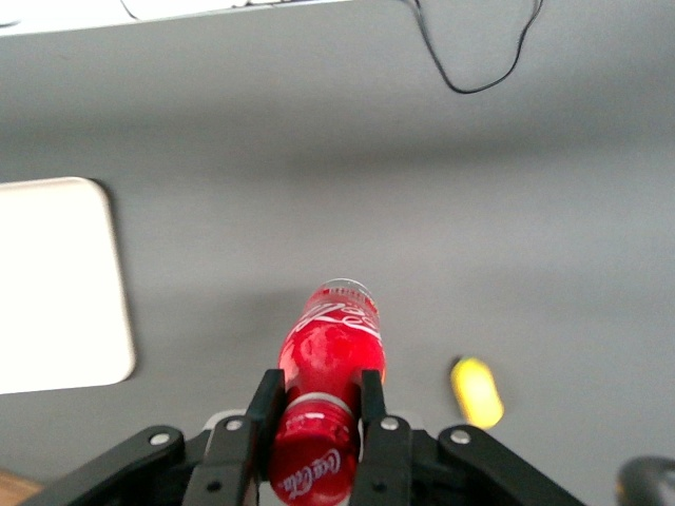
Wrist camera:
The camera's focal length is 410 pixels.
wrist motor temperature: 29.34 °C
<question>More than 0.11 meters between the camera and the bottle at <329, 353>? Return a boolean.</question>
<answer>true</answer>
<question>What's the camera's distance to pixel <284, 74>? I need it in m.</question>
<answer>0.484 meters</answer>
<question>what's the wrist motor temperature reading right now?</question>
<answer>29.34 °c</answer>
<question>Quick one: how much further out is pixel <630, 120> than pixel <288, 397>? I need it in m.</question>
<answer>0.349 meters</answer>
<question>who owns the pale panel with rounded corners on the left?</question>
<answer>i can't tell who owns it from a photo.</answer>
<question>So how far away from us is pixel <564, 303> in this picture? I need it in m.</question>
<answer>0.511 meters</answer>
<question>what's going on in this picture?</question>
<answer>a black gripper has a red coca-cola container between its fingers over a plain grey surface, with a small yellow object nearby.</answer>
